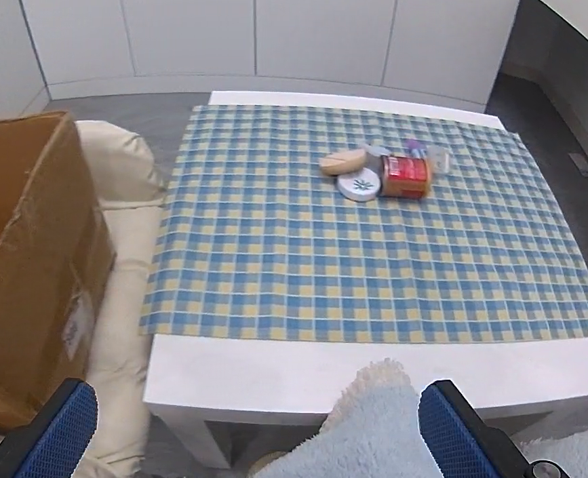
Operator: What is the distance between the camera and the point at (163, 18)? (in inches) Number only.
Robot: 49.8
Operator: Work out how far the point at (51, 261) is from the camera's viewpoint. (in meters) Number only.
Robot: 0.323
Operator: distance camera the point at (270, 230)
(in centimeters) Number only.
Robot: 49.6
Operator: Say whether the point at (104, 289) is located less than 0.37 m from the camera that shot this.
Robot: no
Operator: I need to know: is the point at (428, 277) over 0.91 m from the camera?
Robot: no
